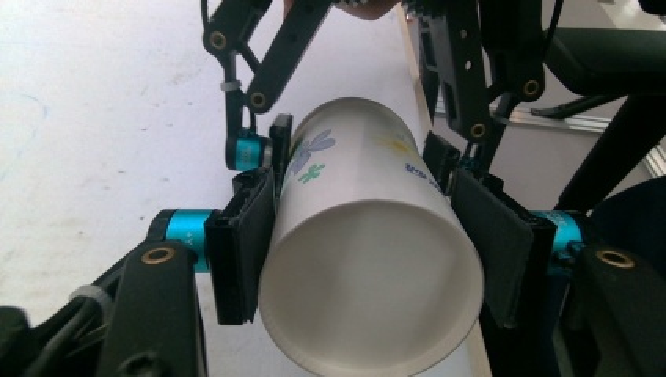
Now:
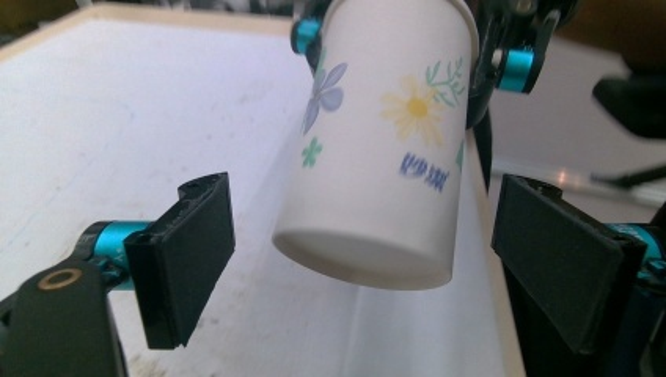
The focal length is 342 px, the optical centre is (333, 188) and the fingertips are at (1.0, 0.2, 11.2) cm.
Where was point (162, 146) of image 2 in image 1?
[90, 147]
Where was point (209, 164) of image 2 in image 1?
[150, 163]
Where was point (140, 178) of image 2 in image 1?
[71, 189]
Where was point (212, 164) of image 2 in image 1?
[154, 162]
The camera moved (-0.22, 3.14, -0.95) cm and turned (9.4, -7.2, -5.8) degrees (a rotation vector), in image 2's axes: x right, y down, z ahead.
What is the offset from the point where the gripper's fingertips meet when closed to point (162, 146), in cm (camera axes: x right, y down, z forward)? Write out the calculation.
In image 1: (90, 147)
Lens distortion: small
With the camera's turn undone = (90, 147) rotated by (-9.4, 7.2, 5.8) degrees = (154, 184)
Disparity in y = 184 - 146 = 38 px
Pixels from centre = 184 - 188 = -4 px
Depth = (focal length * move down - pixels from centre * move ahead) / disparity = (342 * 3.14 - (-4) * (-0.95)) / 38 = (1073.88 - 3.8) / 38 = 1070.08 / 38 = 28.2 cm
Right of the camera = (x - centre x) * depth / focal length = (162 - 333) * 28.2 / 342 = -14.1 cm
Down from the camera = (y - centre y) * depth / focal length = (146 - 188) * 28.2 / 342 = -3.5 cm
From the fingertips = (right, down, depth) - fingertips = (-14.1, -3.5, 28.2) - (1.0, 0.2, 11.2) = (-15.1, -3.7, 17.0) cm
Between the fingers? no
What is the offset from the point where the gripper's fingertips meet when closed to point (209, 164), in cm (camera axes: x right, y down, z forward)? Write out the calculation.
In image 1: (150, 163)
Lens distortion: small
With the camera's turn undone = (150, 163) rotated by (-9.4, 7.2, 5.8) degrees = (203, 204)
Disparity in y = 204 - 164 = 40 px
Pixels from centre = 204 - 188 = 16 px
Depth = (focal length * move down - pixels from centre * move ahead) / disparity = (342 * 3.14 - 16 * (-0.95)) / 40 = (1073.88 - (-15.2)) / 40 = 1089.08 / 40 = 27.2 cm
Right of the camera = (x - centre x) * depth / focal length = (209 - 333) * 27.2 / 342 = -9.9 cm
Down from the camera = (y - centre y) * depth / focal length = (164 - 188) * 27.2 / 342 = -1.9 cm
From the fingertips = (right, down, depth) - fingertips = (-9.9, -1.9, 27.2) - (1.0, 0.2, 11.2) = (-10.9, -2.1, 16.0) cm
Between the fingers? no
